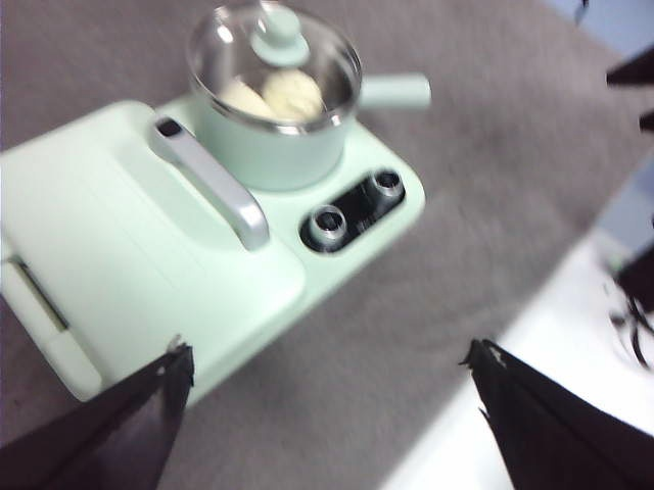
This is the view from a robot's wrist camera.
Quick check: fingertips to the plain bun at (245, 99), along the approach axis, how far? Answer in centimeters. 33 centimeters.
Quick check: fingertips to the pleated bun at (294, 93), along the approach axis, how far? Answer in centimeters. 35 centimeters.
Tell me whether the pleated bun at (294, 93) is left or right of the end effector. Left.
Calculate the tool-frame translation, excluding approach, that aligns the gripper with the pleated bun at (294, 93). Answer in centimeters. 4 centimeters to the left; 5 centimeters up.
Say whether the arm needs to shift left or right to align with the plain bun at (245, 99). Left.
